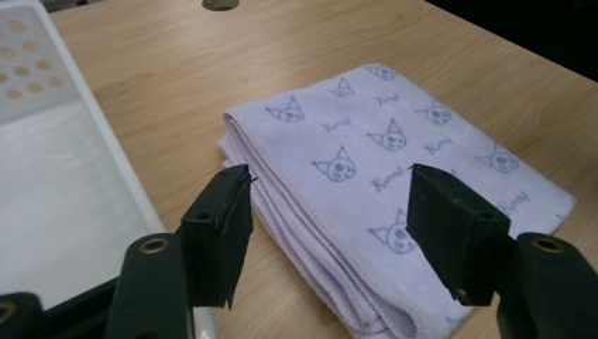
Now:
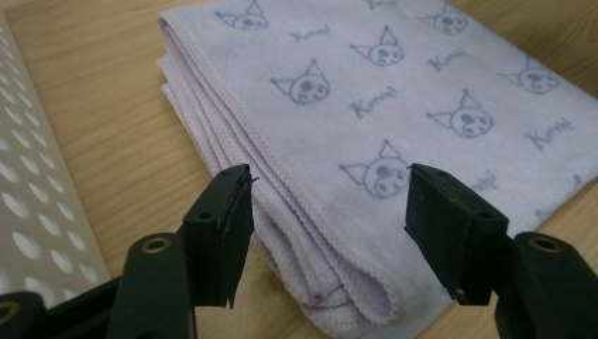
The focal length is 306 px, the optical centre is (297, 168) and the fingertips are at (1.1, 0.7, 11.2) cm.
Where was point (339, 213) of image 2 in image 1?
[372, 265]
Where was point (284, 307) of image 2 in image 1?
[331, 336]
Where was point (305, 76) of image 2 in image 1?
[337, 159]
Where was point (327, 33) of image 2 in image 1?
[349, 124]
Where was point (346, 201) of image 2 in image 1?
[376, 256]
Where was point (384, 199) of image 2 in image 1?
[402, 254]
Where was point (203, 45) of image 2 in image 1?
[261, 136]
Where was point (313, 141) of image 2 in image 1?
[348, 211]
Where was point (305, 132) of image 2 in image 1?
[341, 203]
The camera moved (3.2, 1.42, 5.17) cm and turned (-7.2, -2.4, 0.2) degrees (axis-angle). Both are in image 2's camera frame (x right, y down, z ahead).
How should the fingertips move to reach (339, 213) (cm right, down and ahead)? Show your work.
Match in image 1: (372, 265)
Lens distortion: small
Without the rotation = (372, 265) rotated by (7.2, 2.4, -0.2) degrees = (383, 225)
Shift in x = 383 − 339 = 44 px
Pixels from centre = 383 − 297 = 86 px
Depth = (focal length × move right − pixels from centre × move ahead) / shift = (306 × 3.2 − 86 × 5.17) / 44 = (979.2 − 444.62) / 44 = 534.58 / 44 = 12.1 cm
Right of the camera = (x − centre x) × depth / focal length = (339 − 297) × 12.1 / 306 = 1.7 cm
Down from the camera = (y − centre y) × depth / focal length = (213 − 168) × 12.1 / 306 = 1.8 cm
Offset = (right, down, depth) − fingertips = (1.7, 1.8, 12.1) − (1.1, 0.7, 11.2) = (0.6, 1.1, 0.9) cm
Is that point where the fingertips would close? maybe
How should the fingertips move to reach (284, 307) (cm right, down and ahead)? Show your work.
Match in image 1: (331, 336)
Lens distortion: small
Without the rotation = (331, 336) rotated by (7.2, 2.4, -0.2) degrees = (342, 290)
Shift in x = 342 − 284 = 58 px
Pixels from centre = 342 − 297 = 45 px
Depth = (focal length × move right − pixels from centre × move ahead) / shift = (306 × 3.2 − 45 × 5.17) / 58 = (979.2 − 232.65) / 58 = 746.55 / 58 = 12.9 cm
Right of the camera = (x − centre x) × depth / focal length = (284 − 297) × 12.9 / 306 = -0.5 cm
Down from the camera = (y − centre y) × depth / focal length = (307 − 168) × 12.9 / 306 = 5.9 cm
Offset = (right, down, depth) − fingertips = (-0.5, 5.9, 12.9) − (1.1, 0.7, 11.2) = (-1.6, 5.2, 1.7) cm
Is that point where the fingertips would close? no
